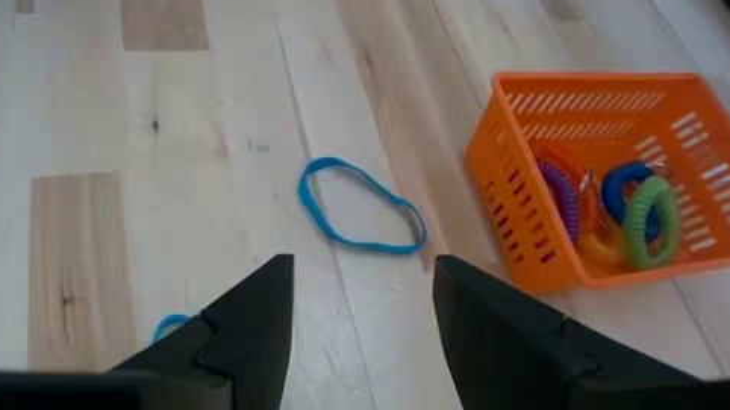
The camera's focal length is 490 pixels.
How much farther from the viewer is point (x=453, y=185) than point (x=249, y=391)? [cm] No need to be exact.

about 22 centimeters

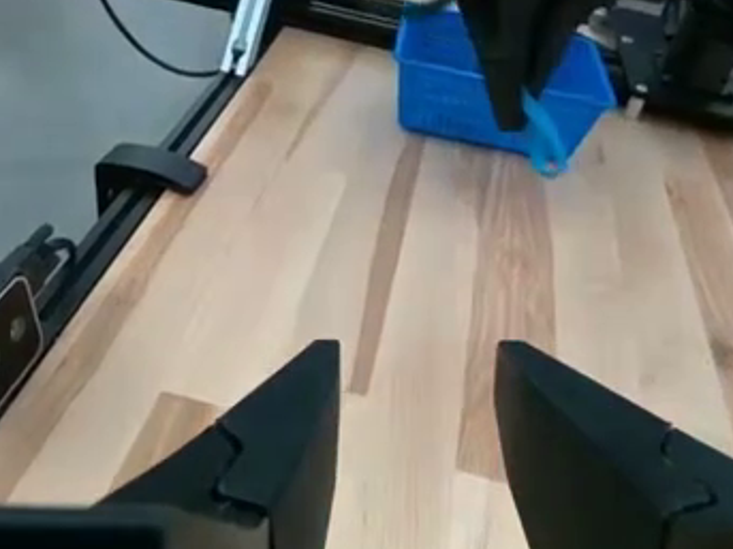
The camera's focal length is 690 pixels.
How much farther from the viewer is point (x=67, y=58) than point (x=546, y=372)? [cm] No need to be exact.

about 208 centimeters

